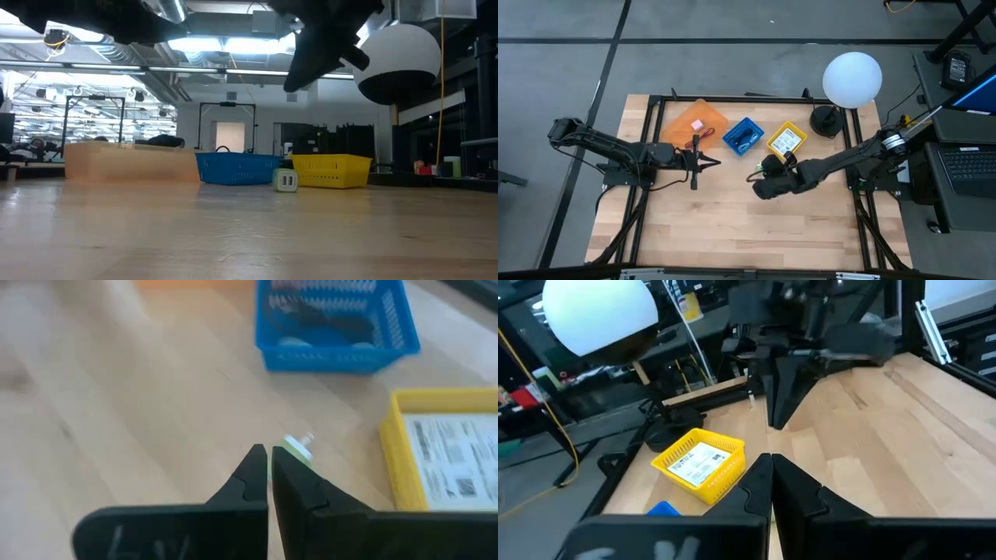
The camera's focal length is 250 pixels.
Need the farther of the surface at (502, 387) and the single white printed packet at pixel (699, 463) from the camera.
surface at (502, 387)
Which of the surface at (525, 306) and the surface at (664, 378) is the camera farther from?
surface at (525, 306)
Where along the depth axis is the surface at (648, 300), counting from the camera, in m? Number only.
0.51
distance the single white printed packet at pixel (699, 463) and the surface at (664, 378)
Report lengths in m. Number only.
2.40
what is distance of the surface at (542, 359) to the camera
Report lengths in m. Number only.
3.42
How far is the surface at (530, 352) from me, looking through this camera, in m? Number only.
3.35
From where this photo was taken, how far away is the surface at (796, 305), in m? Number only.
0.23
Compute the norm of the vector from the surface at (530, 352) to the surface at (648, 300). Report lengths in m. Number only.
4.01
